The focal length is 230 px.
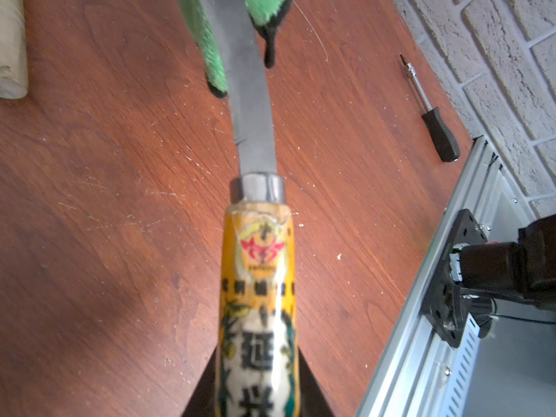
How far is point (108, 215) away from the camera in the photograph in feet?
0.508

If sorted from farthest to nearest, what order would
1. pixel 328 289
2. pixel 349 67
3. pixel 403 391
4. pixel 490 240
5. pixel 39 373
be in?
pixel 490 240 → pixel 349 67 → pixel 403 391 → pixel 328 289 → pixel 39 373

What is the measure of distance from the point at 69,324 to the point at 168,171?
0.376 feet

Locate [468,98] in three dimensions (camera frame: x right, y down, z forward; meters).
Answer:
(0.372, -0.201, 0.502)

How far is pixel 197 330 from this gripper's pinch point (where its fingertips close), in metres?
0.098

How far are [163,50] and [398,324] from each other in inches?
14.10

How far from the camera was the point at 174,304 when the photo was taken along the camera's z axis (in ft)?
0.541

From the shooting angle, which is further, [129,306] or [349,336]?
[349,336]

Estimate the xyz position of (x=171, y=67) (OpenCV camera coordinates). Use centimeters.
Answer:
(-9.4, -11.6, 20.1)

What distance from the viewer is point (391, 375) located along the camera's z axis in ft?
0.846

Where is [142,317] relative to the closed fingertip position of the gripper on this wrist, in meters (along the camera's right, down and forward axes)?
(-0.086, 0.018, 0.059)

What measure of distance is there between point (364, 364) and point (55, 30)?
14.87 inches

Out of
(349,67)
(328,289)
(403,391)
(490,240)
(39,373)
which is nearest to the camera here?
(39,373)

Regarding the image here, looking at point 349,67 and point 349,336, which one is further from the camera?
point 349,67

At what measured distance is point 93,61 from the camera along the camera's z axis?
0.557 ft

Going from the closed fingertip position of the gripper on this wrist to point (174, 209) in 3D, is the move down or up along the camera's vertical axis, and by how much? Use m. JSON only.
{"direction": "up", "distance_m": 0.052}

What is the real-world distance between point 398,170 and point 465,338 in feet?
0.764

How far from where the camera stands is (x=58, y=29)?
0.531 feet

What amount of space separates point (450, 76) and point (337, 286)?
49.2cm

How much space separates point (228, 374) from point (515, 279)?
1.233ft

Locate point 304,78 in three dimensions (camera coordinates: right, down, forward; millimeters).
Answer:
(30, -145, 286)

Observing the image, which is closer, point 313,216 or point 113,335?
point 113,335

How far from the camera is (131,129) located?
0.174 meters

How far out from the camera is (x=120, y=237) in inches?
6.13

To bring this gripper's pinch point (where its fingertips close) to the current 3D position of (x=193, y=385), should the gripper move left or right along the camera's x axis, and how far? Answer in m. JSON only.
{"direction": "left", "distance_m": 0.053}

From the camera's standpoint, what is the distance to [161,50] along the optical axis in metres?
0.200

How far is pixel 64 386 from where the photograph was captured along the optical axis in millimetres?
126
